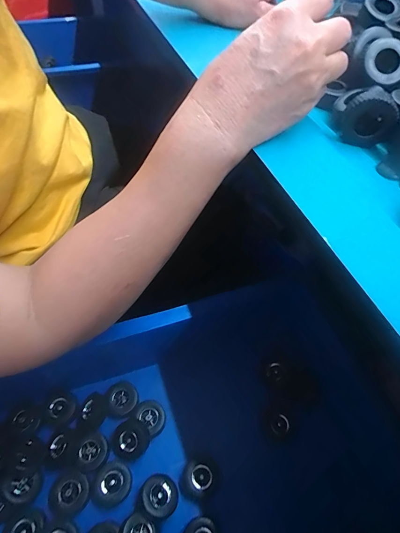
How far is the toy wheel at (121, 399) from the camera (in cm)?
37.1
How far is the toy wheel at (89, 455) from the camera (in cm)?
34.9
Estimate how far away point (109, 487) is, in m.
0.328
